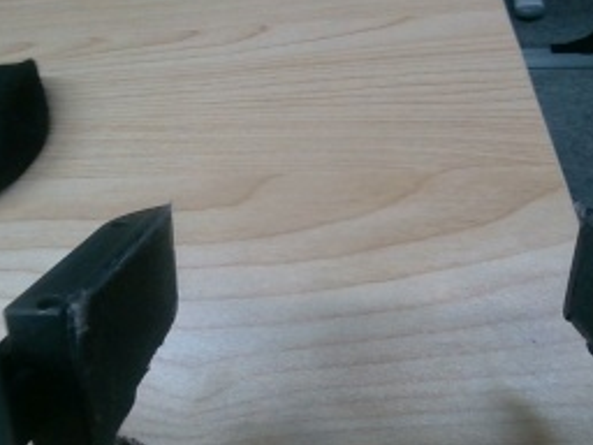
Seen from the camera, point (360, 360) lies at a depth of 12.5 centimetres.
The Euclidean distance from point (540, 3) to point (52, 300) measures 129.3 centimetres.
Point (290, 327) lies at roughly 13.4 centimetres from the camera.
